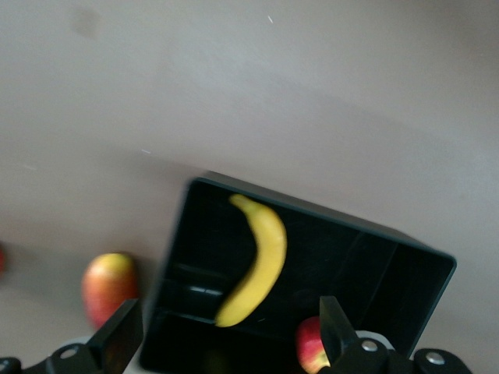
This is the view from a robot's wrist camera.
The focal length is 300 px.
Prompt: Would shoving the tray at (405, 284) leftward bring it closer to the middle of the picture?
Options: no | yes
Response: yes

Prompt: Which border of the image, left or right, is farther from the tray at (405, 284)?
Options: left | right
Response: left

